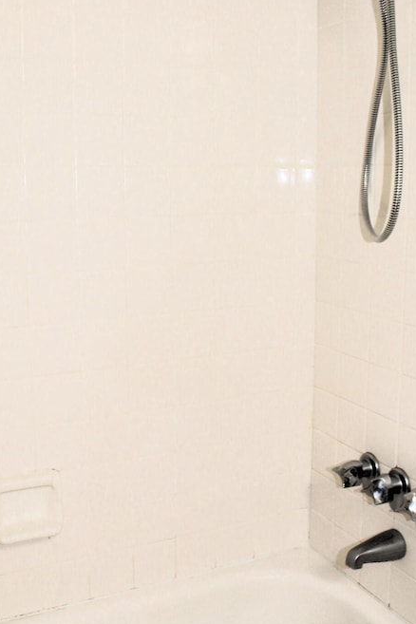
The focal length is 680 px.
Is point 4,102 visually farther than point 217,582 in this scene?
No

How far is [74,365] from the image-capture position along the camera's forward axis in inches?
61.5

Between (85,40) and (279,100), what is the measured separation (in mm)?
507

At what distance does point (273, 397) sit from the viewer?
1807mm

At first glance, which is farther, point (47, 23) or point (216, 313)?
point (216, 313)

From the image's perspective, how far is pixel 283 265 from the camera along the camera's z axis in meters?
1.76

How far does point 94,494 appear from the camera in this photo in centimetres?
162

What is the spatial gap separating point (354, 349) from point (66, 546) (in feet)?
2.71

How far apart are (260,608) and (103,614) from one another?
1.36 ft

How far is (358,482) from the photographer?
5.30 feet

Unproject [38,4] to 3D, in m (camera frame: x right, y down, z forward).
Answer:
(-0.36, -0.66, 1.41)

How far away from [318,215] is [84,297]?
0.65 m

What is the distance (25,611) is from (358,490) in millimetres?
835

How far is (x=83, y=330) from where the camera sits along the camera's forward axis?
5.11 feet

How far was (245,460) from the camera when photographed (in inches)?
70.8

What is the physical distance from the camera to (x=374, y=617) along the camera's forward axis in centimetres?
160

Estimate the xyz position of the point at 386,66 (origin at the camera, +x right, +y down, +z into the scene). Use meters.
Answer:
(0.37, -0.51, 1.41)

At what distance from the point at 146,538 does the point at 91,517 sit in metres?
0.16

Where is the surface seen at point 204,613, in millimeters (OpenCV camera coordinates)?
(-9, 740, 1723)

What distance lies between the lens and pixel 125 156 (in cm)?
154
